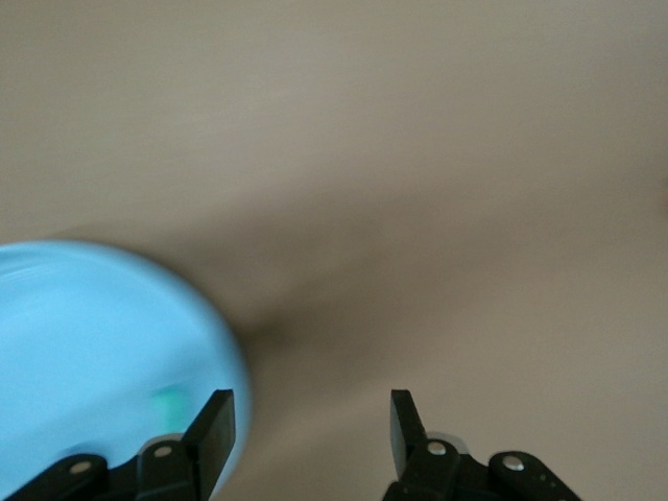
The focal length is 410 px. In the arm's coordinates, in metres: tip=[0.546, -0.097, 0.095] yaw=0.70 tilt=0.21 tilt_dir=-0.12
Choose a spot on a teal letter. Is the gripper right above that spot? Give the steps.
Teal letter: pixel (164, 399)
Spot straight below the gripper: (298, 314)
Error right in the image ~ -0.087 m
Error up in the image ~ -0.046 m
Image right, in the arm's axes = (cos(yaw), sin(yaw)) = (cos(0.70), sin(0.70)) = (0.765, 0.644)
Image up, in the arm's axes = (-sin(yaw), cos(yaw)) = (-0.644, 0.765)
Move = error right * image right + error up * image up = -0.087 * (0.765, 0.644) + (-0.046) * (-0.644, 0.765) = (-0.037, -0.091) m
Goal = tip + move = (0.546, -0.097) + (-0.037, -0.091) = (0.509, -0.188) m
Distance to move = sqrt((-0.037)**2 + (-0.091)**2) = 0.098 m
Lined up (within 0.02 m)? 0.098 >= 0.02, so no
